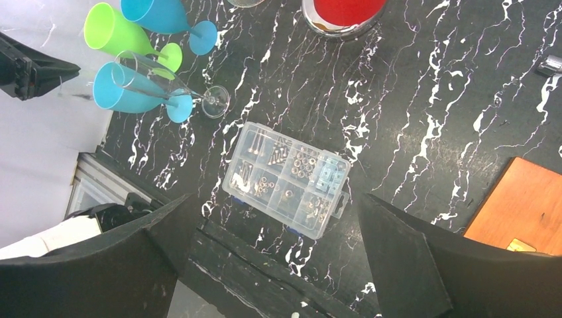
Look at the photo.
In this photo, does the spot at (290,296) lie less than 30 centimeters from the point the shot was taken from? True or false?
false

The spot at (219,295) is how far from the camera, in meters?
Roughly 0.570 meters.

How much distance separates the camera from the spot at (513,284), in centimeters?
Roughly 5.1 centimeters from the viewpoint.

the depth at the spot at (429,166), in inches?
Maybe 16.7 inches.

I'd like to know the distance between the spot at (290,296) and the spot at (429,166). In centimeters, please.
They're about 32.2 centimeters apart.

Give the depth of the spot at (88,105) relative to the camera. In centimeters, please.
About 74.2 centimeters.

